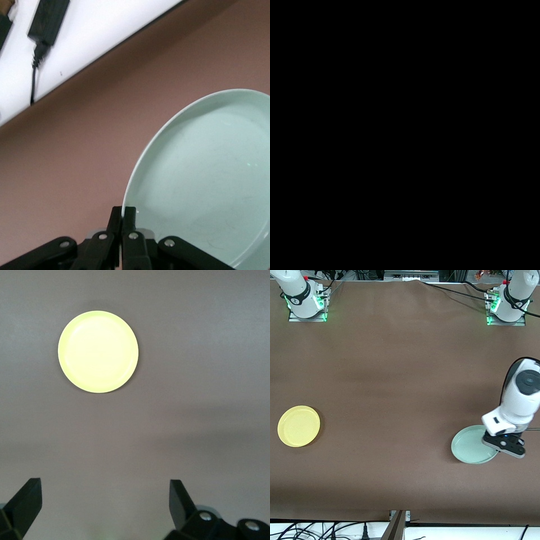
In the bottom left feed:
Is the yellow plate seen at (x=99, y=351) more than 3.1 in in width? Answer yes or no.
Yes
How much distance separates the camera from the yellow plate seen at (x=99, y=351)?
51.2 cm
